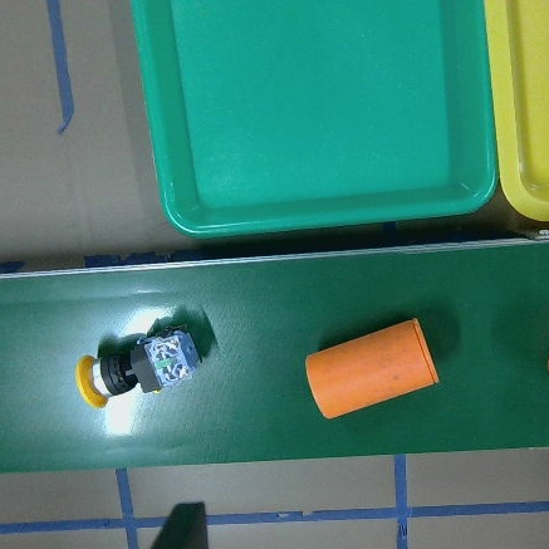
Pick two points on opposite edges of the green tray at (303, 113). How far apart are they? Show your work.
Physical size ≈ 24.8 cm
Edge pixels: (149, 120), (490, 92)
Apparent size = √((490 - 149)² + (120 - 92)²) = 342 px
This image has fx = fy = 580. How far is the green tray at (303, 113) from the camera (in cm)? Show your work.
Depth = focal length × physical size / apparent size = 580 × 24.8 / 342 = 42.1 cm
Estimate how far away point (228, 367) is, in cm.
42.1
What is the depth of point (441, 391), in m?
0.419
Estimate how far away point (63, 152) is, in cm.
46.0
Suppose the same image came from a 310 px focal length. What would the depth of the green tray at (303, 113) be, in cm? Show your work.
Depth = focal length × physical size / apparent size = 310 × 24.8 / 342 = 22.5 cm
